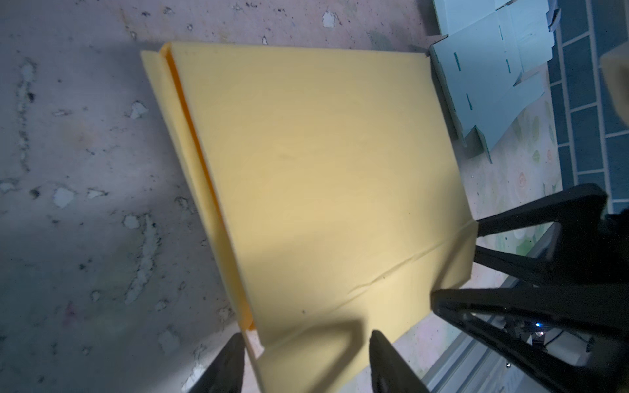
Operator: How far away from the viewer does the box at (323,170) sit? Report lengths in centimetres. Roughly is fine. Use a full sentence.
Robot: Looking through the camera, the box at (323,170) is about 9 centimetres away.
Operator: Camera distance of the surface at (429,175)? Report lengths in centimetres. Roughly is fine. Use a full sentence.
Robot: The distance from the camera to the surface at (429,175) is 13 centimetres.
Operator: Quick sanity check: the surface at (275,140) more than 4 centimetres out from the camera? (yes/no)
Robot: Yes.
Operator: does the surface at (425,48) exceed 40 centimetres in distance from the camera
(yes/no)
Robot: No.
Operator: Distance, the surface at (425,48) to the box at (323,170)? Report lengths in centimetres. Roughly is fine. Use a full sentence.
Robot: The distance of the surface at (425,48) from the box at (323,170) is about 23 centimetres.
